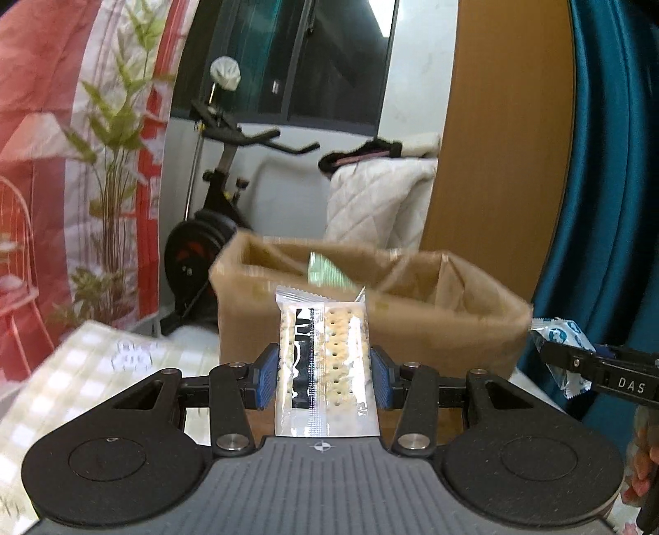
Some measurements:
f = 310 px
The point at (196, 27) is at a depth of 1189 mm.
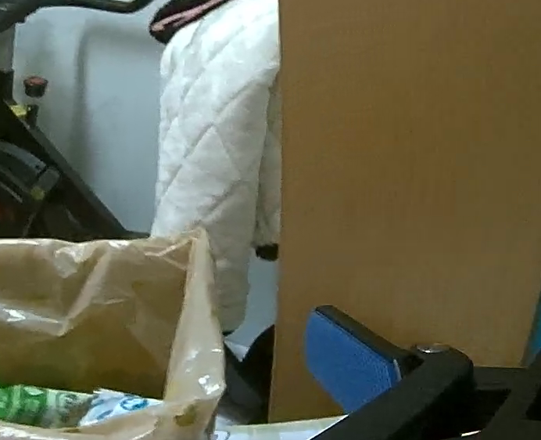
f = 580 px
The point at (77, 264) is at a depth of 420 mm.
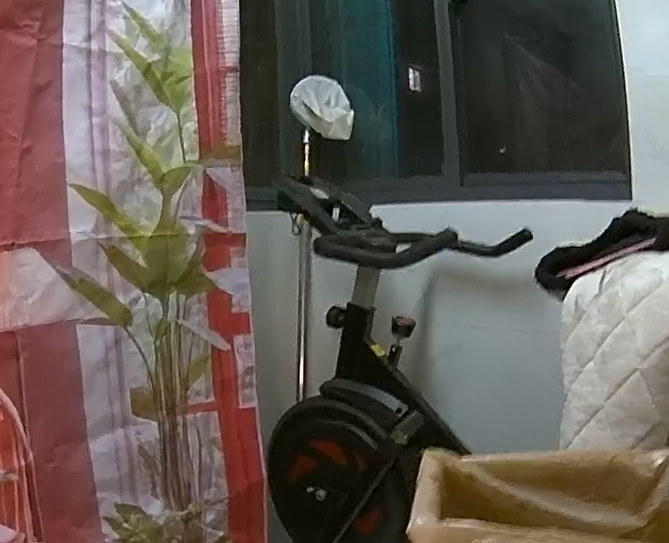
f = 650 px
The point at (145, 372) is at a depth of 1100 mm.
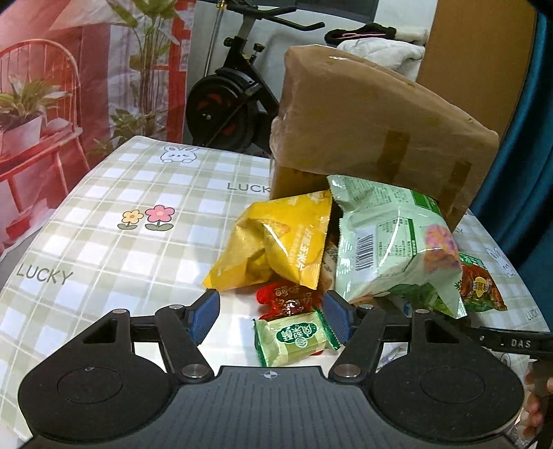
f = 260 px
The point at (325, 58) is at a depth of 211 mm.
